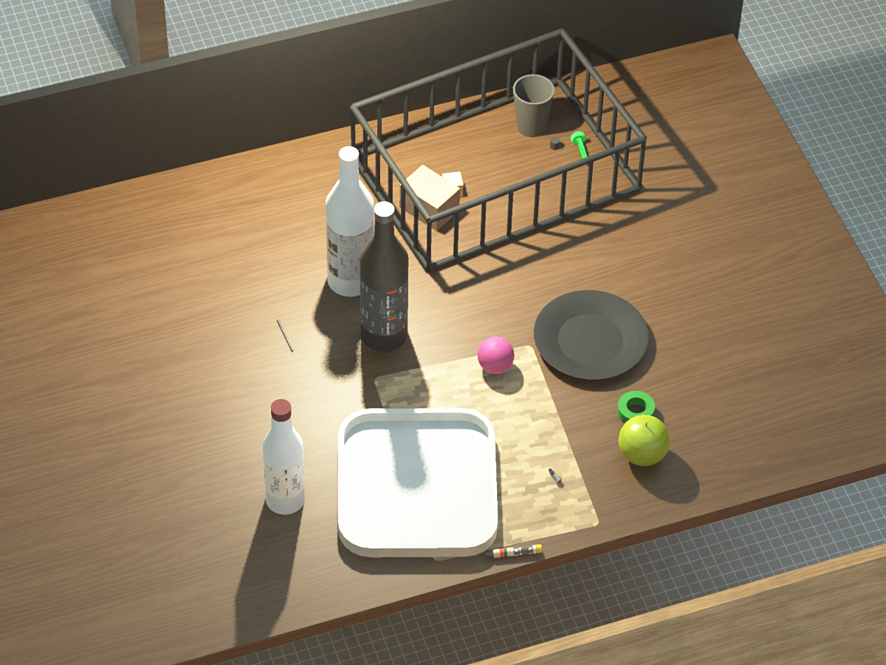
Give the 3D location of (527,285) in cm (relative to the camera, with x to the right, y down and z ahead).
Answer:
(13.8, -7.7, 455.3)

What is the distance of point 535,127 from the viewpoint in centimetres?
473.8

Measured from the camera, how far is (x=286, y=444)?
413.6cm

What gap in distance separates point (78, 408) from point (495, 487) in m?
0.67

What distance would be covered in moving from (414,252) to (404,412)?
34.5 cm

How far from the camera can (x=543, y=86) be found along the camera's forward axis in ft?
15.53

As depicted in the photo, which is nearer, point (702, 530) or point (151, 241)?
point (151, 241)

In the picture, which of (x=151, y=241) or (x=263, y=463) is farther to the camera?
(x=151, y=241)

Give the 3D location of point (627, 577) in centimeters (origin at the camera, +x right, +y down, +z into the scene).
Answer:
(33.5, 44.4, 504.8)

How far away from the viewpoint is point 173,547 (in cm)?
421.6

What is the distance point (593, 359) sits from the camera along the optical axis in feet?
14.61

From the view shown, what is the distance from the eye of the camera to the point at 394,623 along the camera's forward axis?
195.99 inches

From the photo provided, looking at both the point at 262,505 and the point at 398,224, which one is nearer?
the point at 262,505

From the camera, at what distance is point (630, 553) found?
5.08 meters

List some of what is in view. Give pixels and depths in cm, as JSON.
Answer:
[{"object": "plate", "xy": [591, 334], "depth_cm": 448.5}, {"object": "bottle", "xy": [347, 225], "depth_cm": 439.6}]

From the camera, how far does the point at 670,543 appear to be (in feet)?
16.72

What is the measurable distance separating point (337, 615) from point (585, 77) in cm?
109.8

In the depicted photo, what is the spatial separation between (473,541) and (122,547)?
53.1cm
